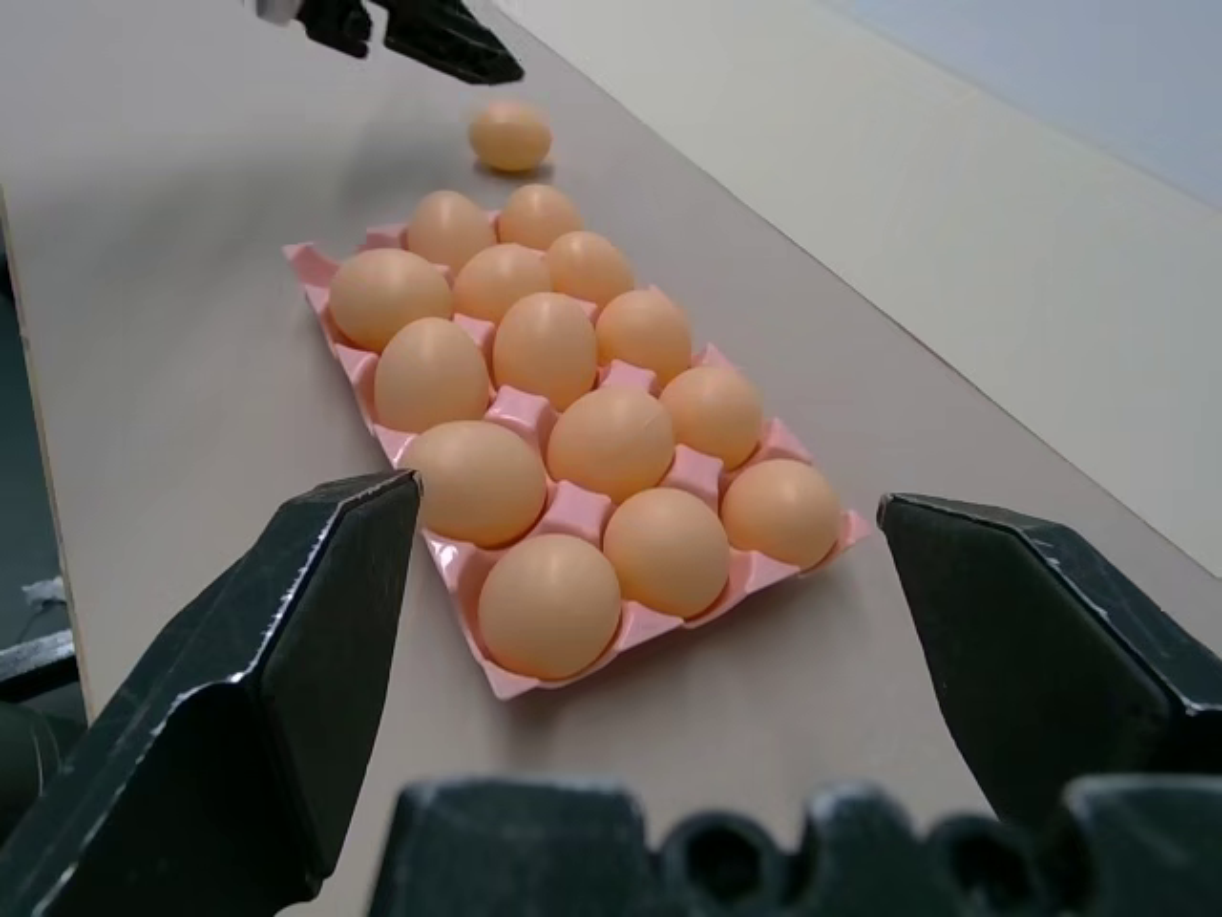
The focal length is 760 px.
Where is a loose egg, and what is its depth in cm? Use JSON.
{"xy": [508, 136], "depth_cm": 43.2}
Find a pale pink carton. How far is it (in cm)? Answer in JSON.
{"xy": [312, 260], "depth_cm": 32.3}
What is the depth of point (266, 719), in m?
0.058
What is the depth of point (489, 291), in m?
0.298
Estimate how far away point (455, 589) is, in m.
0.218
